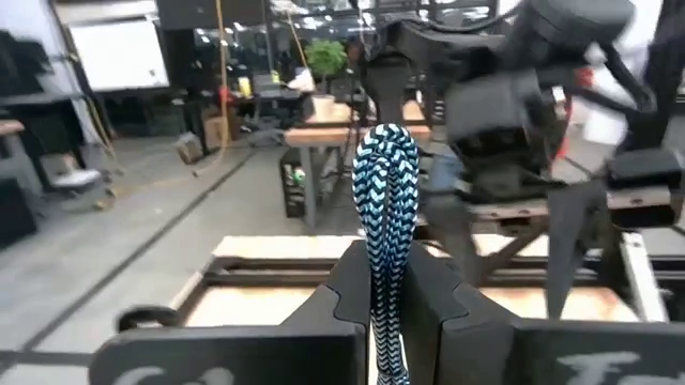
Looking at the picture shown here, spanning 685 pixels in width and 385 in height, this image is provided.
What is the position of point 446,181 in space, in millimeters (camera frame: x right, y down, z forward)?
(75, -11, 260)

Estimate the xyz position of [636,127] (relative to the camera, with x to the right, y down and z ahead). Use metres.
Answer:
(0.424, -0.100, 0.501)

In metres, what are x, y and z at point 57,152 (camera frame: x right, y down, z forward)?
(-2.929, -0.443, 3.478)

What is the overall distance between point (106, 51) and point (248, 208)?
2.93m

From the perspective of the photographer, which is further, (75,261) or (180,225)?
(180,225)

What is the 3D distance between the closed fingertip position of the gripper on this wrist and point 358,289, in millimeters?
38

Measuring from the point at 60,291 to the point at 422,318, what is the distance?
2.67m

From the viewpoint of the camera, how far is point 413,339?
72 mm

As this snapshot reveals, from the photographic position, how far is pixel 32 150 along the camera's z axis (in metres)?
3.13

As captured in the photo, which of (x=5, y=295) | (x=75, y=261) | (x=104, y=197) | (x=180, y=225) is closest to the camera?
(x=5, y=295)

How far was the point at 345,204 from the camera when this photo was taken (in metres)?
2.69

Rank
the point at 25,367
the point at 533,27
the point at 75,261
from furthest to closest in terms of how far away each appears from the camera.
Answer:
the point at 75,261, the point at 25,367, the point at 533,27

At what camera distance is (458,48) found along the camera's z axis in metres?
0.32

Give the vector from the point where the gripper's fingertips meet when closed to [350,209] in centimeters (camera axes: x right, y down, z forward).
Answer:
(2.4, 8.0, 251.7)

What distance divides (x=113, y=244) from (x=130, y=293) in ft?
2.40

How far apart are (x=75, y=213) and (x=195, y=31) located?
7.815 feet

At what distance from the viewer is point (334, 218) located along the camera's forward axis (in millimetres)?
2498

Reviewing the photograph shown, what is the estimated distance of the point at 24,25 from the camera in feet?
12.07

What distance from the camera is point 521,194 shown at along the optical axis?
9.61 inches

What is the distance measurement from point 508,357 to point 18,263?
326.7 centimetres

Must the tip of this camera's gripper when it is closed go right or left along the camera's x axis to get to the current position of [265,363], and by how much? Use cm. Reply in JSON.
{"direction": "left", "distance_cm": 1.9}

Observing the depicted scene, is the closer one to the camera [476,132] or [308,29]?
[476,132]

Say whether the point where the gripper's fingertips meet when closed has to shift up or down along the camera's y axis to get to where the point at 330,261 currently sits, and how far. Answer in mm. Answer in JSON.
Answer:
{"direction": "down", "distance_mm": 111}

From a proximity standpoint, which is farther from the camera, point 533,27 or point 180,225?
point 180,225

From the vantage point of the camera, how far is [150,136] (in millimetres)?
5015

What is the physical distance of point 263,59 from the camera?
416.5cm

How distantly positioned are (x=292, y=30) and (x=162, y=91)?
179.4 centimetres
